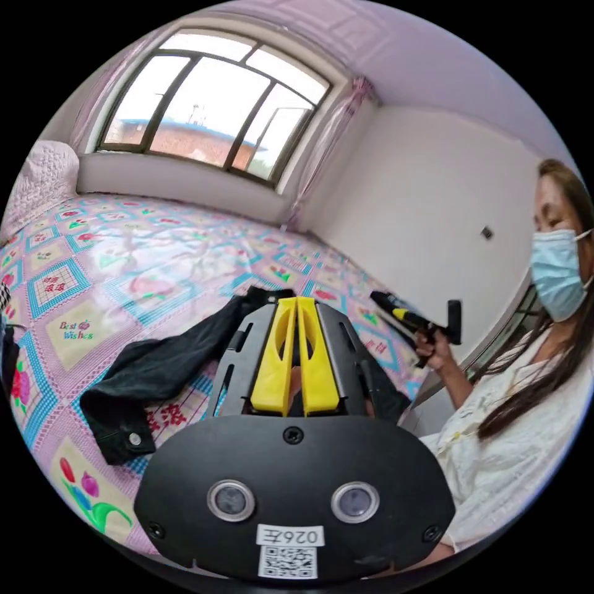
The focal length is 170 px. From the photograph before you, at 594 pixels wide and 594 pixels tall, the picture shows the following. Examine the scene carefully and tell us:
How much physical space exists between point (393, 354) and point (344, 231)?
1.555 metres

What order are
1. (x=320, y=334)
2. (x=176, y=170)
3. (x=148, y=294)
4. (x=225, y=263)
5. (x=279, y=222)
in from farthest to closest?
(x=279, y=222)
(x=176, y=170)
(x=225, y=263)
(x=148, y=294)
(x=320, y=334)

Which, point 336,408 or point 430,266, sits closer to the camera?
point 336,408

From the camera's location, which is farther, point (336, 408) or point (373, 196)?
point (373, 196)

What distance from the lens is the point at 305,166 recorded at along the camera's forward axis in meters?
1.670

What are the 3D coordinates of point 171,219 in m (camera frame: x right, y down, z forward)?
(-0.971, -0.632, 1.006)

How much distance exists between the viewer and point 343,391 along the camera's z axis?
66mm

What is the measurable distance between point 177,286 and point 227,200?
5.109 feet

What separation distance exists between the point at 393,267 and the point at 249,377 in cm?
175.9

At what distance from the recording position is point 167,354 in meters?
0.303

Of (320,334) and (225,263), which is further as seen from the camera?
(225,263)

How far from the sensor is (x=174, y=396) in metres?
0.269

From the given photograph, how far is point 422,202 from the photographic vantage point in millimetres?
1210

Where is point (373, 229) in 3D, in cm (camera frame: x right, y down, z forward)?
(77.0, -77.5, 163.5)

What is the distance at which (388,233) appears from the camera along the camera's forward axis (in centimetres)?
151.6

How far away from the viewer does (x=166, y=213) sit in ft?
3.462

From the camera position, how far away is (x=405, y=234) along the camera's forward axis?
1390 mm

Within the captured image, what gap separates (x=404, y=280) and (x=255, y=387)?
1721 millimetres

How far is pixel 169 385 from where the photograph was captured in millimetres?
265

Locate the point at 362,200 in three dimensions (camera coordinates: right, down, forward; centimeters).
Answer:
(70.2, -114.8, 166.9)

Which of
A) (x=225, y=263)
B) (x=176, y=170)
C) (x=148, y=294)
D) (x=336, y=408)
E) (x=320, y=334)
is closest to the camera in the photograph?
(x=336, y=408)

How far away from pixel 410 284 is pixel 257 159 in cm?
217.5

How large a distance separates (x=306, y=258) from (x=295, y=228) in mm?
938
